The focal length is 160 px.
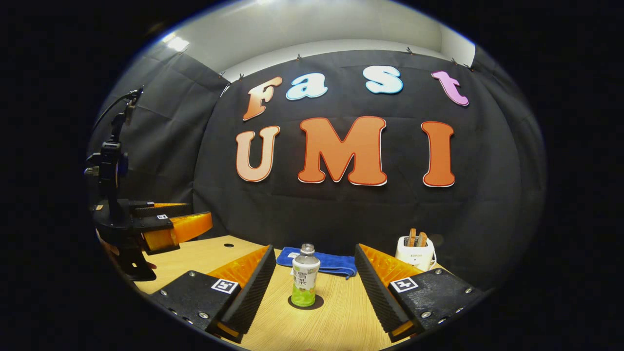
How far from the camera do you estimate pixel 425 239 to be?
0.370 metres

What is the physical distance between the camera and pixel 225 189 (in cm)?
85.8

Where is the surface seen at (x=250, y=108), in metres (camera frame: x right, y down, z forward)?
(-0.423, -0.544, 0.895)

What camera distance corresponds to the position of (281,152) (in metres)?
0.732

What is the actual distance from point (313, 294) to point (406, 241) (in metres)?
0.399

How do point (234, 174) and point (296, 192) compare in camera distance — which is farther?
point (234, 174)

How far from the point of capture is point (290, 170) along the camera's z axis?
27.68 inches

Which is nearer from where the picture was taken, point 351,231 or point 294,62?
point 351,231

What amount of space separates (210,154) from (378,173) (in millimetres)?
1080

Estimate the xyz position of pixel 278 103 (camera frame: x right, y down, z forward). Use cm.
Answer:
(-20.7, -50.8, 80.7)

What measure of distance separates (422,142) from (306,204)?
0.579 m

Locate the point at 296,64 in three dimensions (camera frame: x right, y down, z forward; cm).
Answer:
(-12.5, -95.8, 84.1)

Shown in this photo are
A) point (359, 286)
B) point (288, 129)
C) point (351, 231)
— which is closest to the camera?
point (359, 286)

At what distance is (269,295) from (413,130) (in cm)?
84.6

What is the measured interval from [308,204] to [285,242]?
9.92 inches

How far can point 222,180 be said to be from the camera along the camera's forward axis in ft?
2.876

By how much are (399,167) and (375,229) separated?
293 mm

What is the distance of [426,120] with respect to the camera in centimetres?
50.3

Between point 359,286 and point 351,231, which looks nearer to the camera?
point 359,286

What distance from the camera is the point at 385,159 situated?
563 millimetres

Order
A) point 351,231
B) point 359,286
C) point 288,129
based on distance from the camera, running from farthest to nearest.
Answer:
1. point 288,129
2. point 351,231
3. point 359,286

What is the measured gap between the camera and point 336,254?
614mm

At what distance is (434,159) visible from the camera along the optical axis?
48.1 centimetres
